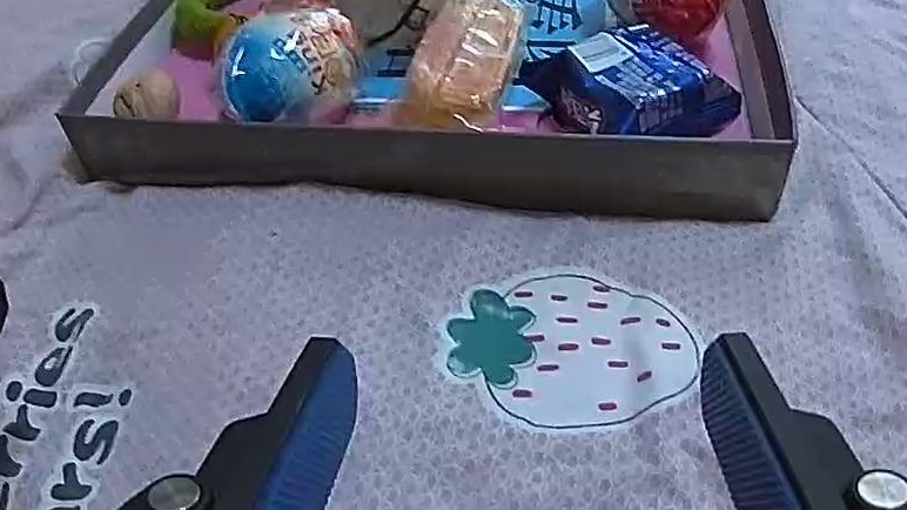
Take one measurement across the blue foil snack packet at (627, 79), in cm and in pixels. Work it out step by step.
Physical span ≈ 8.3 cm
Edges: (519, 75), (727, 83)
Apparent span = √((727 - 519)² + (83 - 75)²) = 208 px
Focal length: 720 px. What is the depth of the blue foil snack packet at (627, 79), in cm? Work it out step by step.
Distance = focal length · physical span / apparent span = 720 · 8.3 / 208 = 28.7 cm
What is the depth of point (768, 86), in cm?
28.4
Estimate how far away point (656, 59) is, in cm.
28.1
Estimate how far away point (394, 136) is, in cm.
24.9
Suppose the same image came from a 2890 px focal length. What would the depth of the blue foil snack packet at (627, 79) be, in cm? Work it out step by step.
Distance = focal length · physical span / apparent span = 2890 · 8.3 / 208 = 115.3 cm
